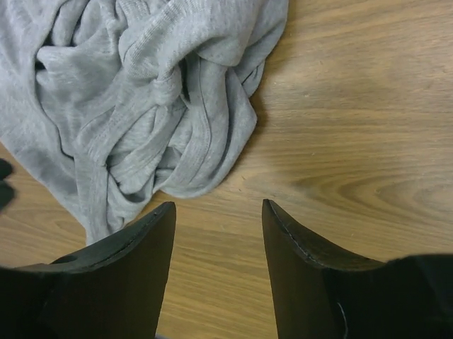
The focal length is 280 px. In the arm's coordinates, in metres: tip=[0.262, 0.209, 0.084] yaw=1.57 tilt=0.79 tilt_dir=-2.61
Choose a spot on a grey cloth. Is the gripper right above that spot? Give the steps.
Grey cloth: pixel (124, 93)
Spot straight below the gripper: (258, 182)
Error right in the picture ≈ -0.095 m
Error up in the picture ≈ 0.064 m
Picture right, in the arm's axes = (cos(yaw), sin(yaw)) = (cos(1.57), sin(1.57)) = (0.001, 1.000)
Picture up, in the arm's axes = (-sin(yaw), cos(yaw)) = (-1.000, 0.001)
Move = error right × picture right + error up × picture up = -0.095 × (0.001, 1.000) + 0.064 × (-1.000, 0.001) = (-0.064, -0.095) m
Target = tip + move = (0.262, 0.209) + (-0.064, -0.095) = (0.198, 0.114) m
Length of the move = √((-0.064)² + (-0.095)²) = 0.115 m
Lined up (within 0.02 m)? 0.115 ≥ 0.02, so no
